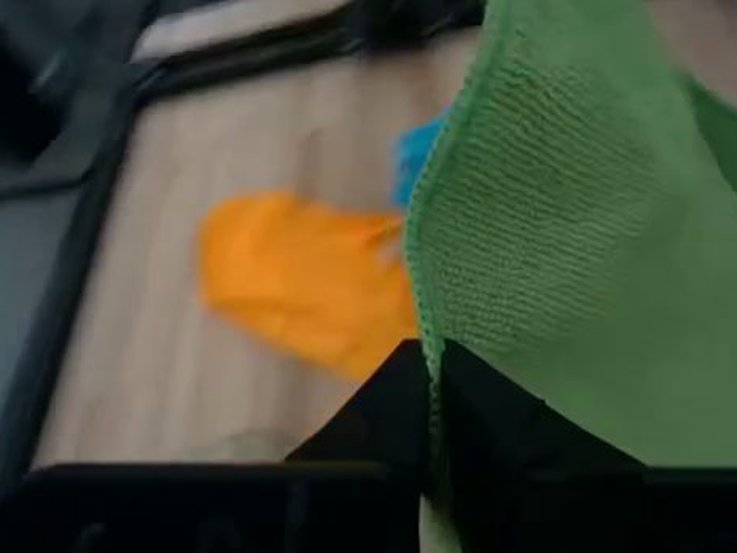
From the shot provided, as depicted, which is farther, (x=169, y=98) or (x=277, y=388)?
(x=169, y=98)

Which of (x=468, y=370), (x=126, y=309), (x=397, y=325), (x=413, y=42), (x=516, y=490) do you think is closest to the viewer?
(x=516, y=490)

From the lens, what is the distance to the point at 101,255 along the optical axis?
60.0cm

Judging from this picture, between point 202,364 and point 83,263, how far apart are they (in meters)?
0.222

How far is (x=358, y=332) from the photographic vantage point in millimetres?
449

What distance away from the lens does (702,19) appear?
0.522 metres

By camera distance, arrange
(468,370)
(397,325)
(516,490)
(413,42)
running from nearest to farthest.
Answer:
(516,490), (468,370), (397,325), (413,42)

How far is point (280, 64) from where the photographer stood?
0.677m

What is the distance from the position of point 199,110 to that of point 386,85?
9.96 inches

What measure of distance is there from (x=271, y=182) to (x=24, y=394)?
0.323 metres

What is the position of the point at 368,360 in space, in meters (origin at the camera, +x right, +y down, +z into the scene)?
(0.000, 0.071, 0.435)

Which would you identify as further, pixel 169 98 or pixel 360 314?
pixel 169 98

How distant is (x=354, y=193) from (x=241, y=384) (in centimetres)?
22.1

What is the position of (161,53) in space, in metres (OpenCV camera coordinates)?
(-0.296, -0.319, 0.749)

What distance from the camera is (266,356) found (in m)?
0.473

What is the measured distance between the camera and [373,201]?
0.528 m

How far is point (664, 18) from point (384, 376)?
62.6 centimetres

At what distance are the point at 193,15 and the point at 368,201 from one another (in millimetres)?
491

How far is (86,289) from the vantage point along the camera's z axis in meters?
0.579

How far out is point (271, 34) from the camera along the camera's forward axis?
2.306ft

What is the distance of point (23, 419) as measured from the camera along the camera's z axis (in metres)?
0.494

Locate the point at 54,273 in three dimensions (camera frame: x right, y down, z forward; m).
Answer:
(-0.355, -0.003, 0.596)

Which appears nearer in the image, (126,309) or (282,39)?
(126,309)
